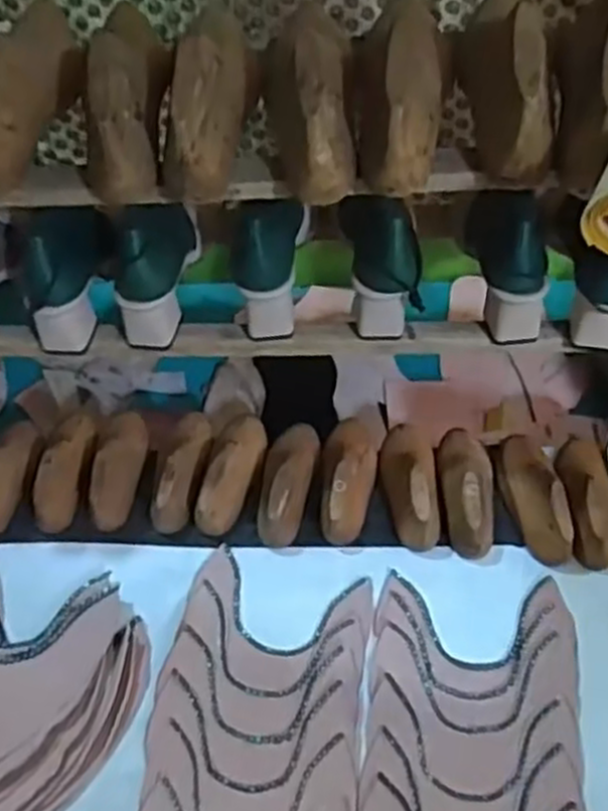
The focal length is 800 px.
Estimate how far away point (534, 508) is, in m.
0.721
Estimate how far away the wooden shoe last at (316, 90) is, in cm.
63.0
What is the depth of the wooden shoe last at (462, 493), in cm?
75.3
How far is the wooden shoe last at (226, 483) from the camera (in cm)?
78.4
